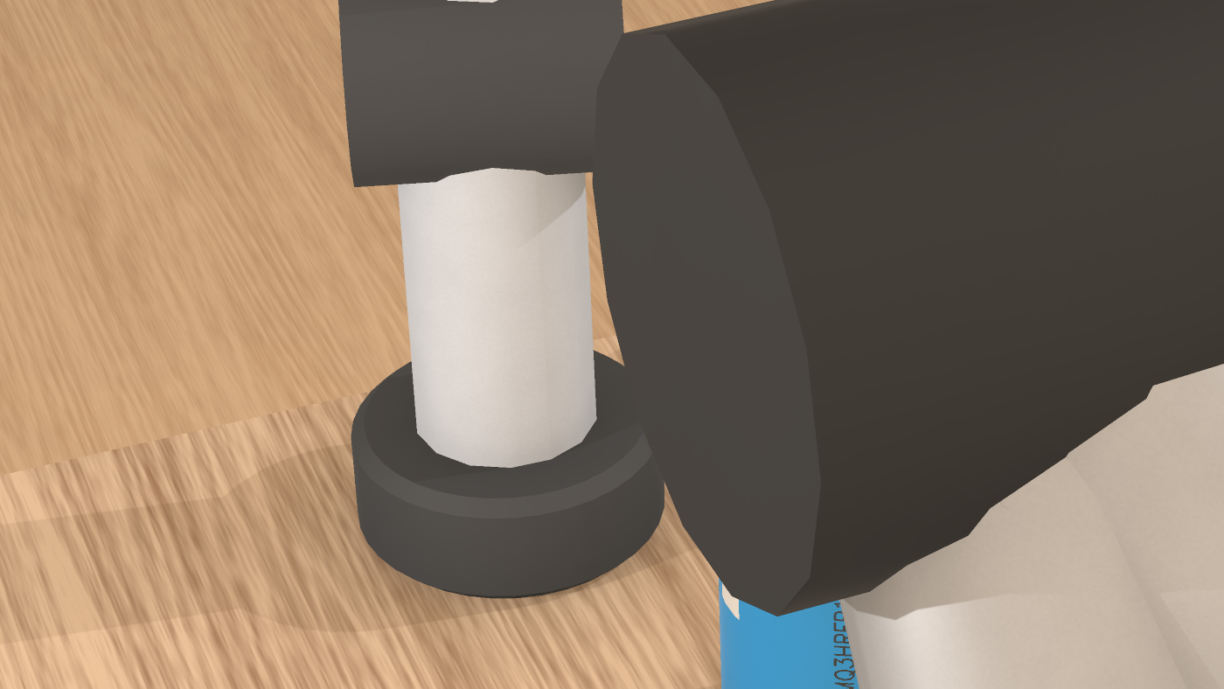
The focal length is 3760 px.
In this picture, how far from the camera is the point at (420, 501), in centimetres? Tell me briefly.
Close to 104.8 cm.
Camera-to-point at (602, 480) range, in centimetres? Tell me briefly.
I'd estimate 105.0 cm.
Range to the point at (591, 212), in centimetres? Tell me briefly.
About 251.9 cm.
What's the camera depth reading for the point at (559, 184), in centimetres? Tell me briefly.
It's 101.4 cm away.
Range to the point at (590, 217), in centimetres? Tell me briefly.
251.4 cm or so.
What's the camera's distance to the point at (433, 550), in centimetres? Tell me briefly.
About 105.4 cm from the camera.
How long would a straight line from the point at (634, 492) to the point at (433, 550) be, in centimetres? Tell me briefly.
That's roughly 5.9 cm.
